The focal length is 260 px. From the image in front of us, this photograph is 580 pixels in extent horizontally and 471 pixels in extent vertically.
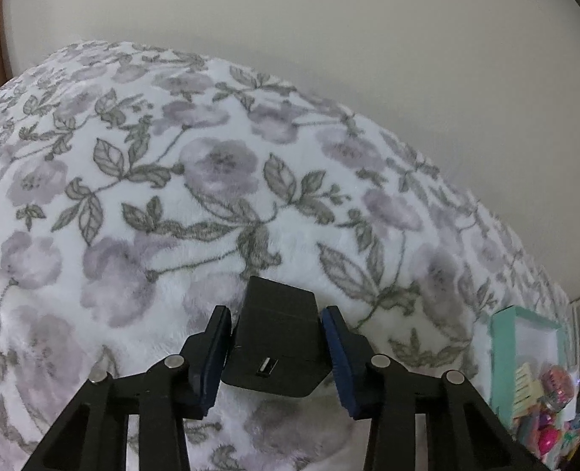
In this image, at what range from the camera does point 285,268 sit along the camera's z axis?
0.168 meters

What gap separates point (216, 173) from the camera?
7.49 inches

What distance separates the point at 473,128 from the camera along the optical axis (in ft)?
0.882

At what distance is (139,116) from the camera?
7.95 inches

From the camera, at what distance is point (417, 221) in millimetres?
233

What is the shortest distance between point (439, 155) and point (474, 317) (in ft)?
0.740

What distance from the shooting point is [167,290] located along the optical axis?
0.137 m

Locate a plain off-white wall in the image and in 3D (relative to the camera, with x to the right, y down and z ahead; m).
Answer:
[360,40], at (0.091, -0.243, 0.248)

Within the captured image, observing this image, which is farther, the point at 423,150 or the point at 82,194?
the point at 423,150

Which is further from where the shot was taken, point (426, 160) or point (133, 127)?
point (426, 160)

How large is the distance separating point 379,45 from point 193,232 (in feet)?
1.001

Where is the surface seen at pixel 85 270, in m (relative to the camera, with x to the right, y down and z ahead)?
(-0.126, 0.021, 0.124)

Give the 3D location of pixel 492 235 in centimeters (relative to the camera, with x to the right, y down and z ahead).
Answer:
(28.0, -0.4, 27.9)

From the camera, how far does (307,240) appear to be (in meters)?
0.183

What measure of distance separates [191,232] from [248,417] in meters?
0.118

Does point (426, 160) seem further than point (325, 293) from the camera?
Yes

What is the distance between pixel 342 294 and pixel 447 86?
296 mm

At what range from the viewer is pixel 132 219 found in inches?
5.94
